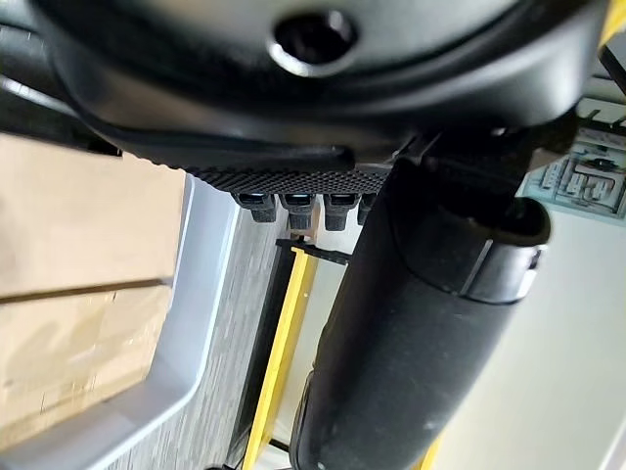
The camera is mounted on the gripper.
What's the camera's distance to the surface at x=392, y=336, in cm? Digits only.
6.2

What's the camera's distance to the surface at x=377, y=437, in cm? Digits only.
7.6

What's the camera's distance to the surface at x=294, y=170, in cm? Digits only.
7.6

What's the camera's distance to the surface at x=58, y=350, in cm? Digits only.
36.7

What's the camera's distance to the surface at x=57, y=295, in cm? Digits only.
34.7

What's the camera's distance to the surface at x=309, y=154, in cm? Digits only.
6.1

